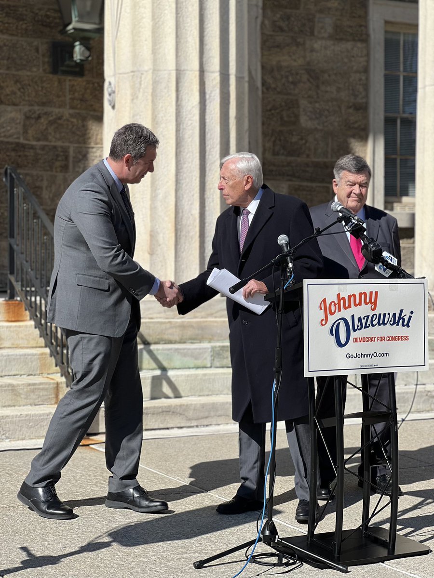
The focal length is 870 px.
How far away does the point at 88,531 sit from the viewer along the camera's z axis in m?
4.31

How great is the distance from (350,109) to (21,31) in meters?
4.19

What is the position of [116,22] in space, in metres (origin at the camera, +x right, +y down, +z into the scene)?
(-0.95, -2.52, 8.23)

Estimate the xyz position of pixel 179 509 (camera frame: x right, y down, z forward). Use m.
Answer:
(-0.20, 1.21, 4.77)

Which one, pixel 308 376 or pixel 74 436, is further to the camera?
pixel 74 436

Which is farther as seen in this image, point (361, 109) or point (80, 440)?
point (361, 109)

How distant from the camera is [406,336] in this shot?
4.01 m

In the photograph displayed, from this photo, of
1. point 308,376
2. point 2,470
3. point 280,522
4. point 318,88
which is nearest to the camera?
point 308,376

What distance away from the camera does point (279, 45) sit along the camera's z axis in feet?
35.6

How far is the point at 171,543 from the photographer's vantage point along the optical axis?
4168 millimetres

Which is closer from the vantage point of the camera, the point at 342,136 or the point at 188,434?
the point at 188,434

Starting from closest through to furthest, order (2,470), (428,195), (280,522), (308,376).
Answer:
(308,376), (280,522), (2,470), (428,195)

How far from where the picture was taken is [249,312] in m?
4.76

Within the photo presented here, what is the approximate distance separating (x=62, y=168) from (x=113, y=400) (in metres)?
6.09

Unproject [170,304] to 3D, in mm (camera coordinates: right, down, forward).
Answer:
(-261, 89, 4945)

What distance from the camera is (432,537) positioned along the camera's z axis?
170 inches

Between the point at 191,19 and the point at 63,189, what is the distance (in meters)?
3.10

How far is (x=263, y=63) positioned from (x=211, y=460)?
623 centimetres

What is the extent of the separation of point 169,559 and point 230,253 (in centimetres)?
174

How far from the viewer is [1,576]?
12.0ft

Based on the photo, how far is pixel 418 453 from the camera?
20.7ft

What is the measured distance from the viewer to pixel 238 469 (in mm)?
5738

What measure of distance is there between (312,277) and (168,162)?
3.71 meters
